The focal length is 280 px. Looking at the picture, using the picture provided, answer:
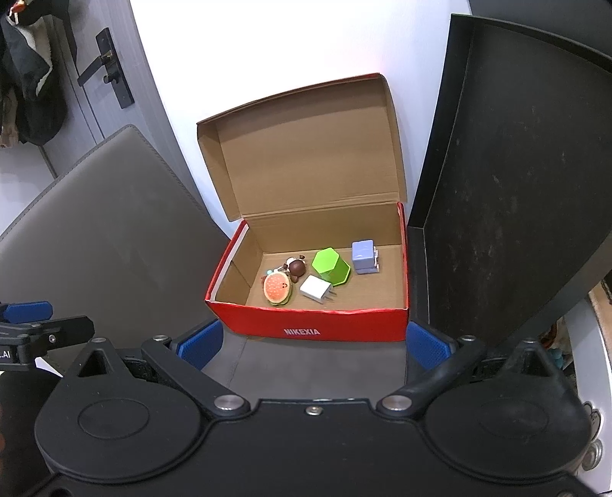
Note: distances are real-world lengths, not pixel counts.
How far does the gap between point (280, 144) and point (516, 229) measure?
0.375 m

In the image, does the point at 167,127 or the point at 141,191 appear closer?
the point at 141,191

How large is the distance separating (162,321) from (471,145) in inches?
20.75

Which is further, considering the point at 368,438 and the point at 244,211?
the point at 244,211

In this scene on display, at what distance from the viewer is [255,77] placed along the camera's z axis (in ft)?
1.312

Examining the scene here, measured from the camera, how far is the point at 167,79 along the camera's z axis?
1.376 ft

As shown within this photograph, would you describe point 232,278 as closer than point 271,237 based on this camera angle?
Yes

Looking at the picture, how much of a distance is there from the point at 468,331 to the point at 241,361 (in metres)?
0.356

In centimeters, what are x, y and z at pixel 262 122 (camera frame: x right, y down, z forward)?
(-8.6, -21.3, 43.7)

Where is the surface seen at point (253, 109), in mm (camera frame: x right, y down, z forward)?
(-101, -235, 427)

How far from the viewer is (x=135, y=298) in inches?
14.68

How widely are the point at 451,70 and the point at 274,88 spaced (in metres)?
0.277

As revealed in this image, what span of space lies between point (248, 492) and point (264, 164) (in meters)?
0.489

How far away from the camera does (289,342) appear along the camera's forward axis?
45.4cm

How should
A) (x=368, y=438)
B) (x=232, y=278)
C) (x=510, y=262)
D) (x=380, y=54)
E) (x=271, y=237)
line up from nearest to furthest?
(x=368, y=438) < (x=510, y=262) < (x=380, y=54) < (x=232, y=278) < (x=271, y=237)

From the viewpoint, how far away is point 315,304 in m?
0.486

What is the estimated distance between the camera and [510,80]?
19.3 cm

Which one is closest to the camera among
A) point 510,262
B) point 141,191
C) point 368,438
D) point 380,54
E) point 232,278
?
point 368,438

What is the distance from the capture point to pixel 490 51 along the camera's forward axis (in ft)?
0.719

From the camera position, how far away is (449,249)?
373mm

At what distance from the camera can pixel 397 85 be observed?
363 mm

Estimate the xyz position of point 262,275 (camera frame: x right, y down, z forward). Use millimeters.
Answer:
(-103, 51, 565)

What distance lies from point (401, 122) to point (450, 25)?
18.4cm
